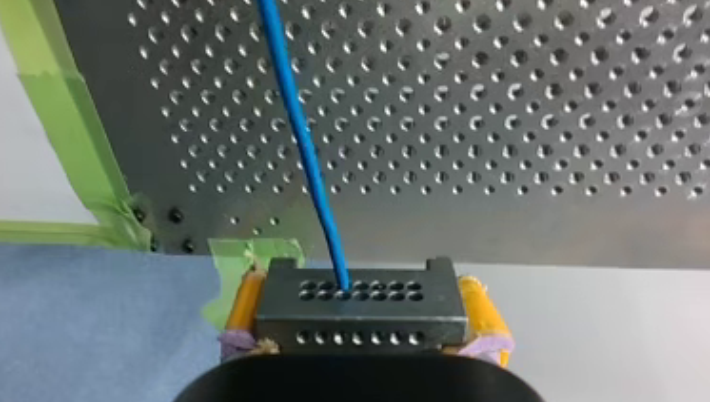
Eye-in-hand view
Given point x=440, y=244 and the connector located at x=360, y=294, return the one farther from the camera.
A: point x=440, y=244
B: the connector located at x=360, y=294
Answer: A
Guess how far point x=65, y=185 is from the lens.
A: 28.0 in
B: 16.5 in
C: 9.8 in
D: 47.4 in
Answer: B
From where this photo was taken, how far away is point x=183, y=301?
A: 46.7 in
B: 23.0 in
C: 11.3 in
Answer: B
